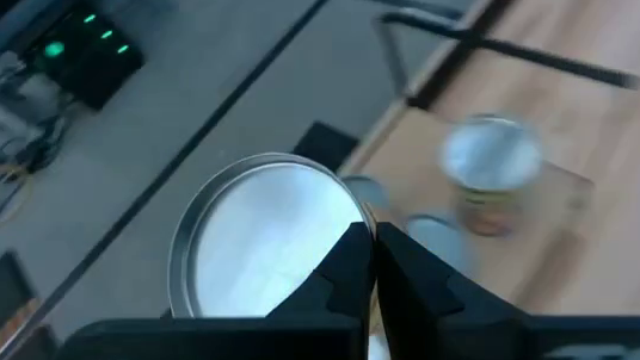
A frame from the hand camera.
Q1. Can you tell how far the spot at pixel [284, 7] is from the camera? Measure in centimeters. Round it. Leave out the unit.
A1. 215

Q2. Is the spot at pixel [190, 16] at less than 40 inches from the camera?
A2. No

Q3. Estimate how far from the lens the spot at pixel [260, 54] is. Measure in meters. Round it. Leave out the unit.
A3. 2.02

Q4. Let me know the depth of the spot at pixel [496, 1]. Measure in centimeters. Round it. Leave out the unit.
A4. 52

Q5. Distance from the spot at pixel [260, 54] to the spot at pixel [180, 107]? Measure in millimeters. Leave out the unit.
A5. 506

